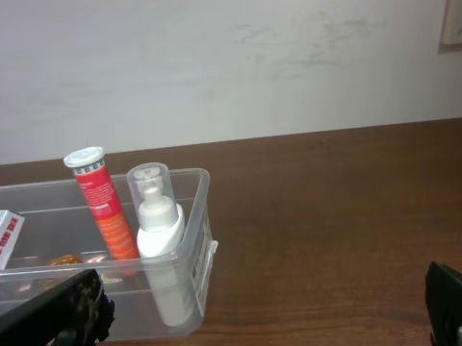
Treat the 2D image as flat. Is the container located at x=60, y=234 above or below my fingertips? above
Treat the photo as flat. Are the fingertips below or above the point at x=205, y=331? above
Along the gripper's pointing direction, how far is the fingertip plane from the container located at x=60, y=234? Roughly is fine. 23 centimeters
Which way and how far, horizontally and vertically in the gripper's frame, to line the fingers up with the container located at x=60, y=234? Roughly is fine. 23 centimeters to the left, then 15 centimeters down
